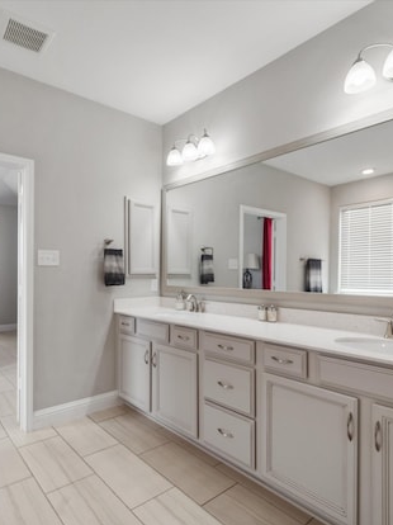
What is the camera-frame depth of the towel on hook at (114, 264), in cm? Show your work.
Edges: (112, 248), (114, 285)
True size across the view ≈ 33.0 cm
Apparent size = √((114 - 112)² + (285 - 248)²) = 37 px
Focal length ≈ 330 px
Depth = focal length · true size / apparent size = 330 · 33.0 / 37 = 294.3 cm
